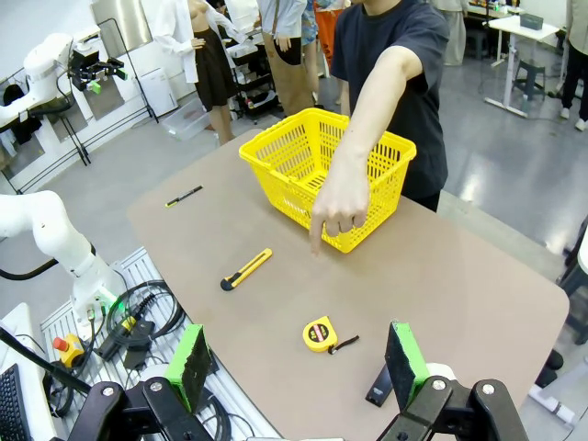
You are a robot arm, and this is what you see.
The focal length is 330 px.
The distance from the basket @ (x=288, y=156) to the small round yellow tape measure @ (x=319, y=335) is 0.488 metres.
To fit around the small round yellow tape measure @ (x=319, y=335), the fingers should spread 0.058 metres.
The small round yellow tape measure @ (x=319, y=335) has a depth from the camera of 0.600 metres.
